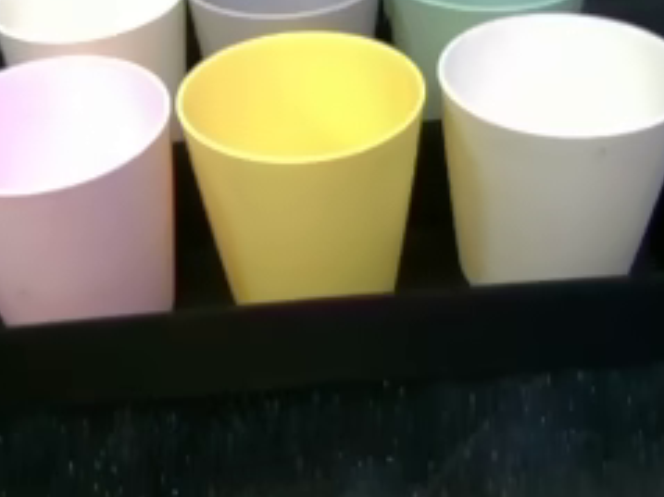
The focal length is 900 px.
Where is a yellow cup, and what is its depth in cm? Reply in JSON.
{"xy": [304, 101], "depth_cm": 30.4}
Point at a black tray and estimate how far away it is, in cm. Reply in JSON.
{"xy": [434, 329], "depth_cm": 27.3}
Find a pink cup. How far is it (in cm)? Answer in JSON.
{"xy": [45, 142], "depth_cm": 30.2}
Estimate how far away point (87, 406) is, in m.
0.287
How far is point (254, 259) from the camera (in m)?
0.267
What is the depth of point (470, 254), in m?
0.294
